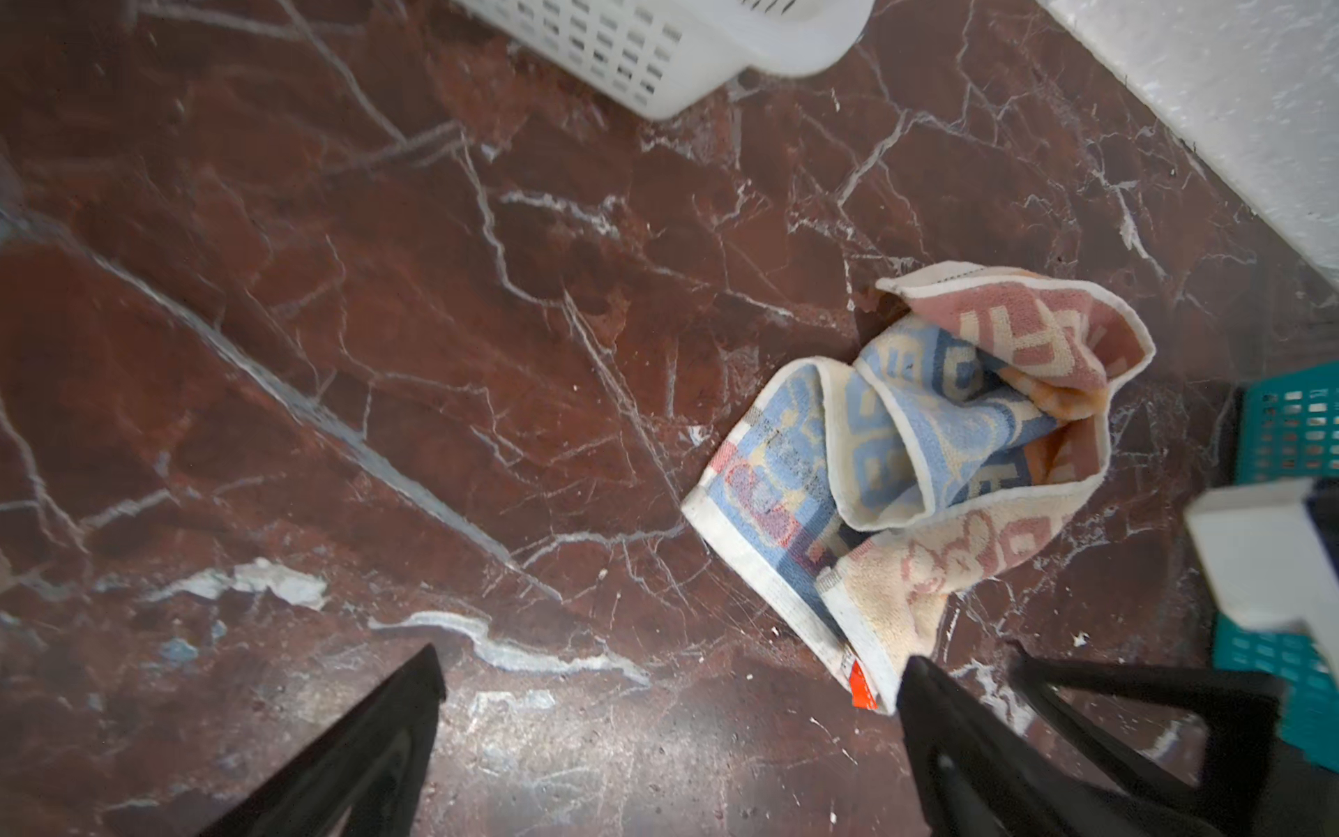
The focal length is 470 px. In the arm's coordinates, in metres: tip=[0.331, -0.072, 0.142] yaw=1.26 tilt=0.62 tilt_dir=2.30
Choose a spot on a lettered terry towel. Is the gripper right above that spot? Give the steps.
Lettered terry towel: at (932, 446)
Going straight down, the gripper lands at: (564, 550)
Error right in the image ≈ 0.170 m
Error up in the image ≈ 0.045 m
Image right, in the arm's axes = (cos(yaw), sin(yaw)) = (cos(1.26), sin(1.26)) = (0.306, 0.952)
Image up, in the arm's axes = (-sin(yaw), cos(yaw)) = (-0.952, 0.306)
Move = error right × image right + error up × image up = 0.170 × (0.306, 0.952) + 0.045 × (-0.952, 0.306) = (0.009, 0.176) m
New position = tip + move = (0.331, -0.072) + (0.009, 0.176) = (0.340, 0.104) m
Distance to move = √(0.009² + 0.176²) = 0.176 m
Lined up (within 0.02 m)? 0.176 ≥ 0.02, so no
